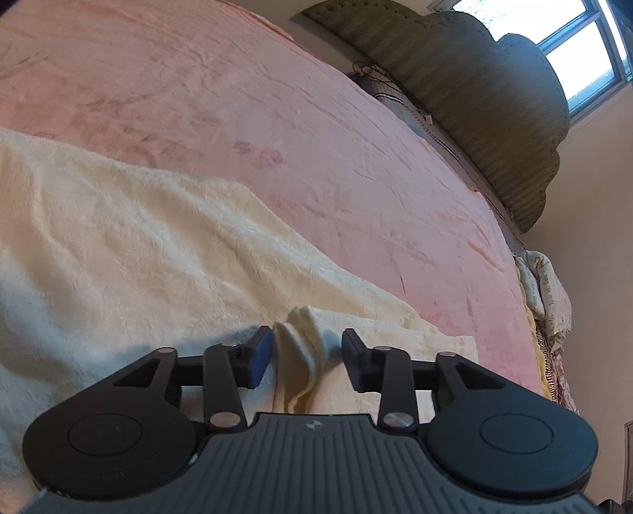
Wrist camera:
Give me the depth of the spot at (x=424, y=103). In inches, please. 48.1 inches
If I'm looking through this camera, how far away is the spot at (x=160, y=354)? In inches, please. 3.5 inches
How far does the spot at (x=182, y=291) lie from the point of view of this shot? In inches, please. 5.1 inches
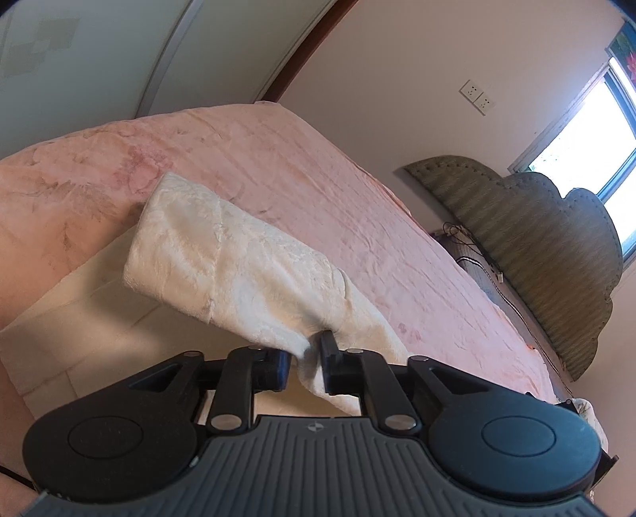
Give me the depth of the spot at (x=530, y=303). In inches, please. 57.0 inches
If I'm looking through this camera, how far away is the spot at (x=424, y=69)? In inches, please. 43.7 inches
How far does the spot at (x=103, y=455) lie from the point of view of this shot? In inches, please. 1.6 inches
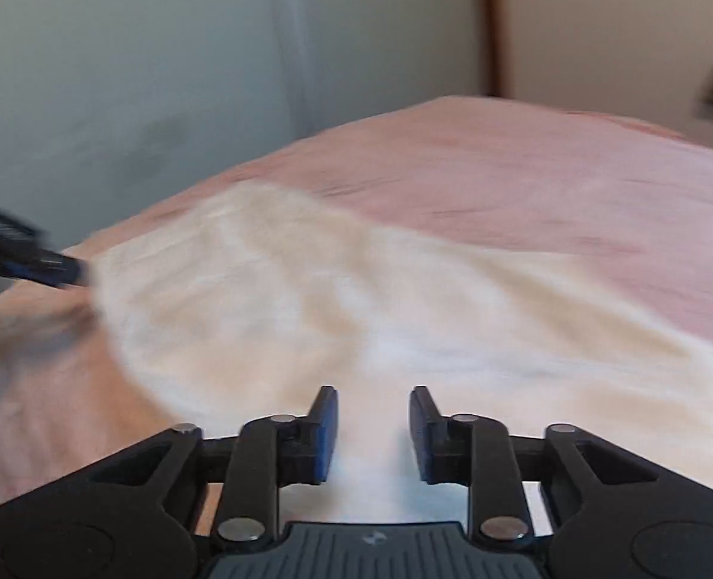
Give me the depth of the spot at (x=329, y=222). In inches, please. 14.3 inches
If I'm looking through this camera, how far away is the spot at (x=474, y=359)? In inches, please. 8.7 inches
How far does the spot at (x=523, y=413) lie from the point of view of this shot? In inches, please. 7.5 inches
